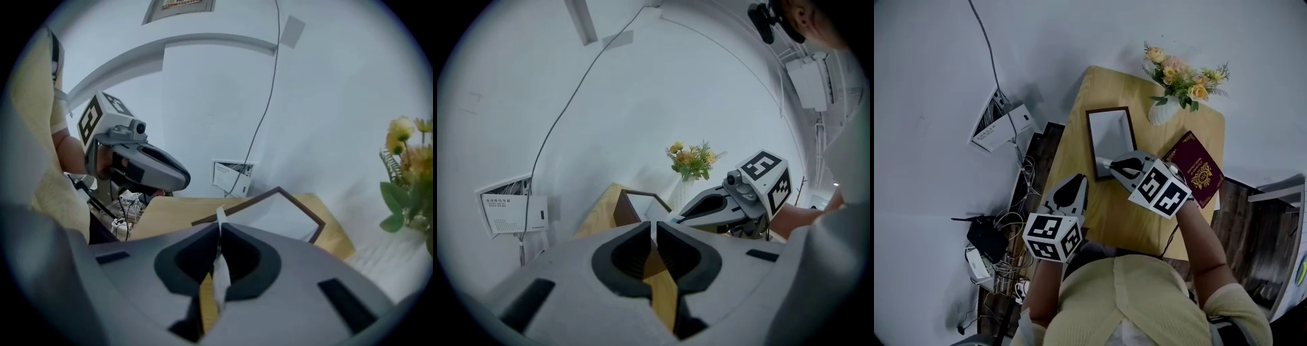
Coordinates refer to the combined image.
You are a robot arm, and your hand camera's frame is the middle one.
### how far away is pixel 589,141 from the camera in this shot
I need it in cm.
Approximately 45.5 centimeters.

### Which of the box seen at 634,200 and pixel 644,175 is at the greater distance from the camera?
Probably pixel 644,175.

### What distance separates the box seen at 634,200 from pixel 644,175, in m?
About 0.242 meters, straight-line.

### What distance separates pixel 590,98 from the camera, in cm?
40.9 centimeters, roughly.

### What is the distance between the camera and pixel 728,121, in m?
Looks like 0.531 meters.

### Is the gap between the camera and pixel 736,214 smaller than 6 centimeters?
no

